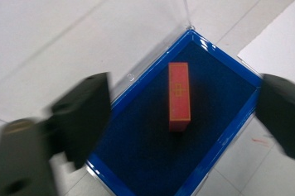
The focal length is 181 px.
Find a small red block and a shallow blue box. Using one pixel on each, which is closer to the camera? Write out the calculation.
Small red block: pixel (180, 95), depth ≈ 9.6 cm
Shallow blue box: pixel (227, 78), depth ≈ 14.2 cm
Comparison: 9.6 < 14.2
Closer to the camera: small red block
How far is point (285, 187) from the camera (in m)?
0.131
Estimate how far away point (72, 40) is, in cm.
16.7
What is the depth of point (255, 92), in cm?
13.9
